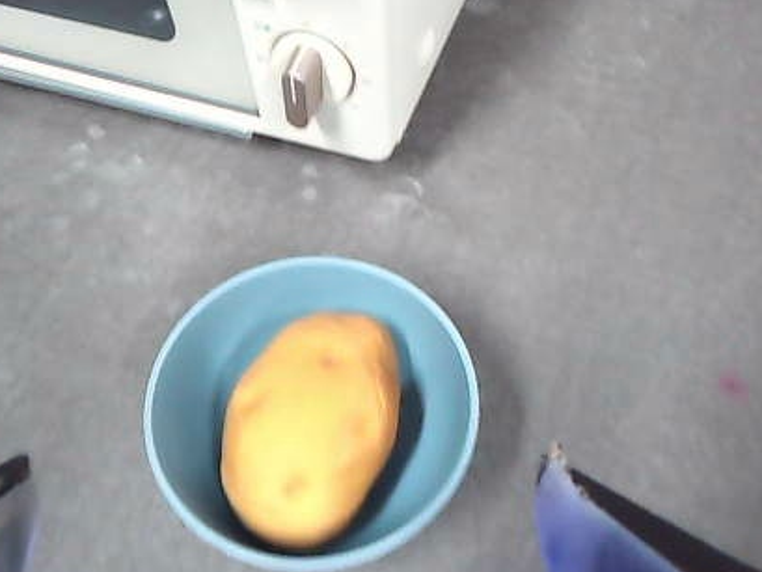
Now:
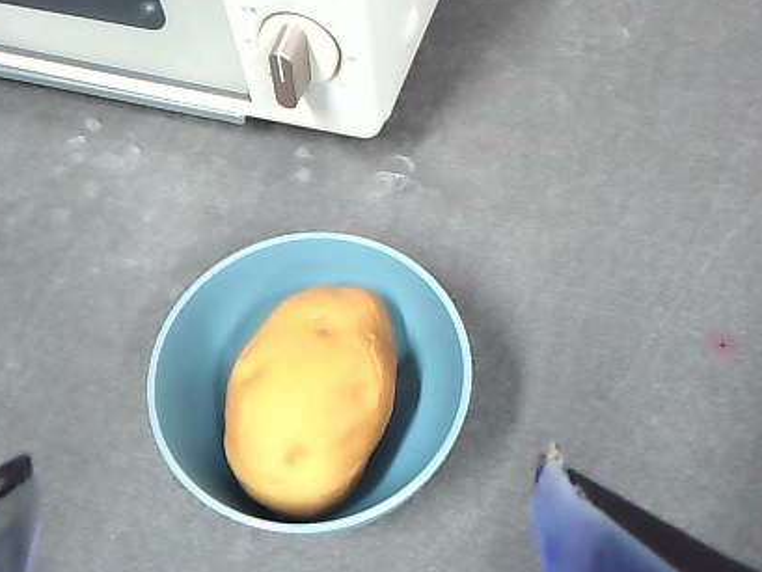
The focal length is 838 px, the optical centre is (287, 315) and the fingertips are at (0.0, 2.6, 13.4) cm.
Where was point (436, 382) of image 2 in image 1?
[440, 415]
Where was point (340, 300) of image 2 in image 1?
[344, 328]
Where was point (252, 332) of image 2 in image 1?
[253, 357]
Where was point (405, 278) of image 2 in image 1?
[410, 307]
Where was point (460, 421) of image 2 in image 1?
[462, 458]
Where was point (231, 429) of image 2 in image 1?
[229, 457]
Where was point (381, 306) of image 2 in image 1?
[385, 335]
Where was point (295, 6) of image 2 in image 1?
[311, 26]
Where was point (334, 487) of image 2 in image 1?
[332, 520]
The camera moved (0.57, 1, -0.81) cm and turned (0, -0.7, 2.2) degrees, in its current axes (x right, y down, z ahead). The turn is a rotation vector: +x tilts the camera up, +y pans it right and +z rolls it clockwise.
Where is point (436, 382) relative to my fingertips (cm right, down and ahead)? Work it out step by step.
Same point in image 1: (440, 415)
Lens distortion: small
Corrected for the turn = (440, 415) rotated by (0, 0.7, -2.2) degrees = (454, 409)
Shift in y = 409 - 382 = 27 px
Pixels from centre = 409 - 315 = 94 px
Depth = (focal length · move down - pixels from centre · move ahead) / shift = (838 · 1 - 94 · (-0.81)) / 27 = (838 - (-76.14)) / 27 = 914.14 / 27 = 33.9 cm
Right of the camera = (x - centre x) · depth / focal length = (436 - 287) · 33.9 / 838 = 6.0 cm
Down from the camera = (y - centre y) · depth / focal length = (382 - 315) · 33.9 / 838 = 2.7 cm
From the fingertips = (right, down, depth) - fingertips = (6.0, 2.7, 33.9) - (0.0, 2.6, 13.4) = (6.0, 0.1, 20.5) cm
Between the fingers? no
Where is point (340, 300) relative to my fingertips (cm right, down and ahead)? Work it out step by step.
Same point in image 1: (344, 328)
Lens distortion: small
Corrected for the turn = (344, 328) rotated by (0, 0.7, -2.2) degrees = (355, 326)
Shift in y = 326 - 300 = 26 px
Pixels from centre = 326 - 315 = 11 px
Depth = (focal length · move down - pixels from centre · move ahead) / shift = (838 · 1 - 11 · (-0.81)) / 26 = (838 - (-8.91)) / 26 = 846.91 / 26 = 32.6 cm
Right of the camera = (x - centre x) · depth / focal length = (340 - 287) · 32.6 / 838 = 2.1 cm
Down from the camera = (y - centre y) · depth / focal length = (300 - 315) · 32.6 / 838 = -0.6 cm
From the fingertips = (right, down, depth) - fingertips = (2.1, -0.6, 32.6) - (0.0, 2.6, 13.4) = (2.1, -3.2, 19.2) cm
Between the fingers? no
